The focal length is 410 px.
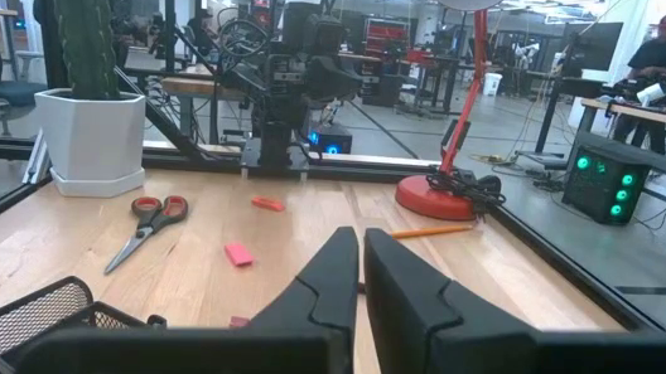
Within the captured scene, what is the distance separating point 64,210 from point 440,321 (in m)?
0.602

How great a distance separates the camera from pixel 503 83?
4.967 m

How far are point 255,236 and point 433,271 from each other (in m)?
0.468

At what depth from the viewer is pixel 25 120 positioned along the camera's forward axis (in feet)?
9.627

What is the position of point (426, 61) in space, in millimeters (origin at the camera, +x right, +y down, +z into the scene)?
(1092, -1471, 4796)

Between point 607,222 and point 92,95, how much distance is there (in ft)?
11.860

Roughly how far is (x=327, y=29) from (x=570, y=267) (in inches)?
17.79

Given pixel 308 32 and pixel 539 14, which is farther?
pixel 539 14

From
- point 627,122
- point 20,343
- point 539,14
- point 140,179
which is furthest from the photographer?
point 539,14

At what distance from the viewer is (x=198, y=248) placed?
0.481 meters

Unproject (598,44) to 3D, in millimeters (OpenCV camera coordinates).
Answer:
(2454, -1318, 3822)

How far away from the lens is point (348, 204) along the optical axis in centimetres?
66.4

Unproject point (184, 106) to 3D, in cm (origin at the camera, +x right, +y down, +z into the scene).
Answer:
(-70.4, -38.3, 191.3)

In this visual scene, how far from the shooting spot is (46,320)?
29.6cm

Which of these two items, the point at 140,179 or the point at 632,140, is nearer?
the point at 140,179

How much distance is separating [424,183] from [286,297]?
674 mm

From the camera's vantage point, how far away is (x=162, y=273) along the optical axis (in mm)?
422

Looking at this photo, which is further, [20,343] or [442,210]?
[442,210]

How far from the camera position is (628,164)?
303.8 centimetres

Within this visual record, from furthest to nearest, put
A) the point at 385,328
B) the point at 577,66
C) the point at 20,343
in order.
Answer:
the point at 577,66, the point at 20,343, the point at 385,328

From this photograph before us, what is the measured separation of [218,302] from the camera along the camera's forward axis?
391mm

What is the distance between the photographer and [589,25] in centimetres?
384.6

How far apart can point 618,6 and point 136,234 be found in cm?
498.9
